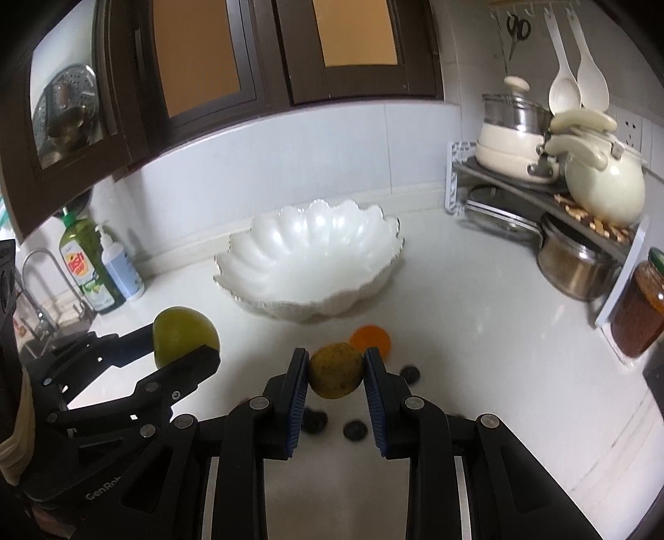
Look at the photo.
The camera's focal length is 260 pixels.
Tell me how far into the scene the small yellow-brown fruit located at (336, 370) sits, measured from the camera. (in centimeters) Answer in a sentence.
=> The small yellow-brown fruit located at (336, 370) is at a depth of 10.7 centimeters.
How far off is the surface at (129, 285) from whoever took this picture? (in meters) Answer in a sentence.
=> The depth of the surface at (129, 285) is 0.421 meters.
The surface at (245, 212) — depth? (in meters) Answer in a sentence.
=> The surface at (245, 212) appears at a camera distance of 0.492 meters.
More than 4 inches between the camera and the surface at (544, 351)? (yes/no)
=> Yes
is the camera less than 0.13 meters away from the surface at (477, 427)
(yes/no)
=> Yes
